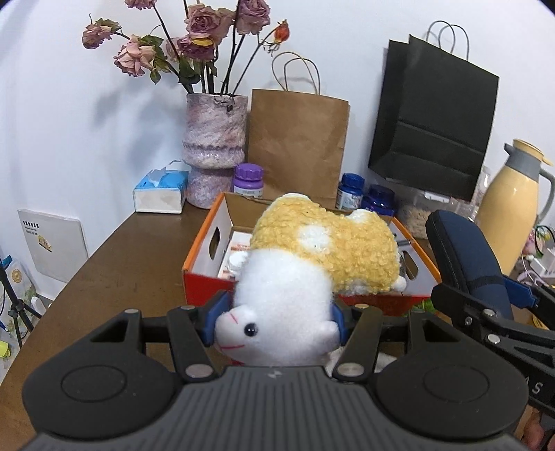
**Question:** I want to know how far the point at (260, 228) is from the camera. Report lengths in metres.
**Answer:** It's roughly 0.148 metres from the lens.

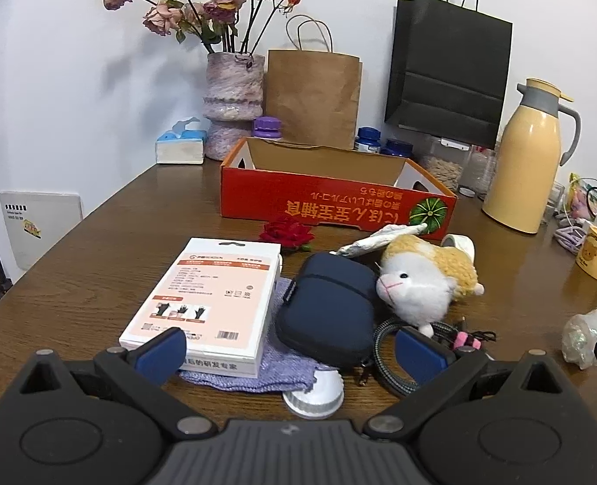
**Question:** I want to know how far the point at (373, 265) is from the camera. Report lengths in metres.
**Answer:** It's roughly 0.354 metres from the lens.

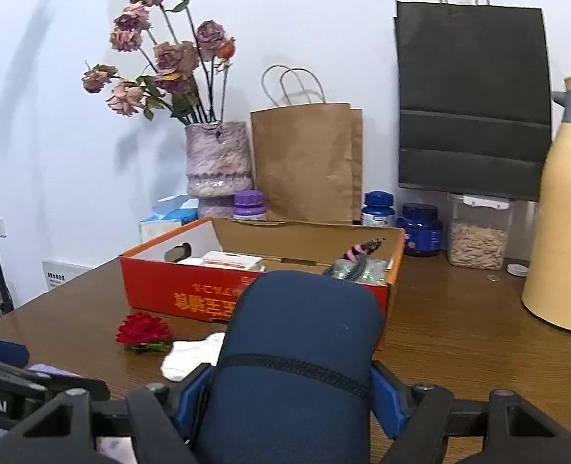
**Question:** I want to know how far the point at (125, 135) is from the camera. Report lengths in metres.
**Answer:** It's roughly 0.889 metres from the lens.

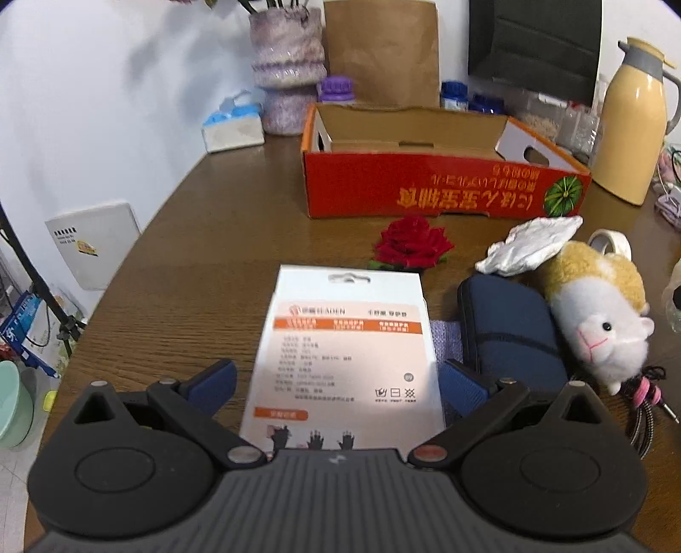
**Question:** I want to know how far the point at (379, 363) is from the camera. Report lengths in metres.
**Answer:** It's roughly 0.154 metres from the lens.

